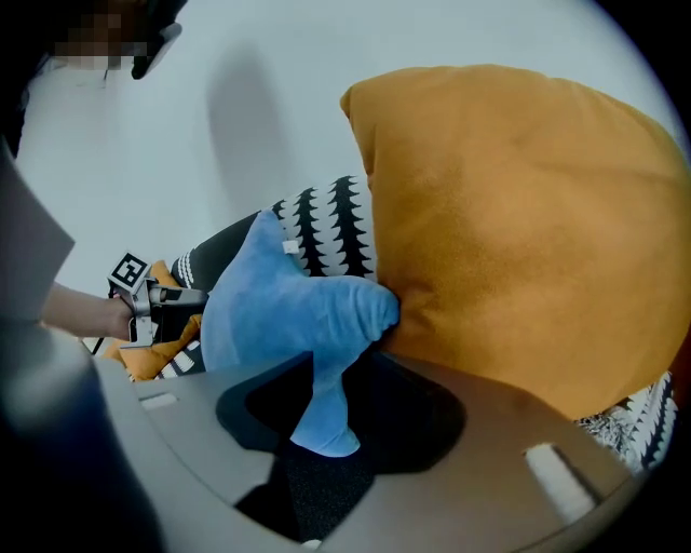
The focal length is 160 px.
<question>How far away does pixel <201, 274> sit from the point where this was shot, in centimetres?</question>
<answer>Somewhere near 43.3 centimetres.</answer>
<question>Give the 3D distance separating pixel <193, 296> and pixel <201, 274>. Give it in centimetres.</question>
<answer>Straight line: 27.7 centimetres.</answer>
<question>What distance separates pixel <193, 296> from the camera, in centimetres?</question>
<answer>About 23.6 centimetres from the camera.</answer>
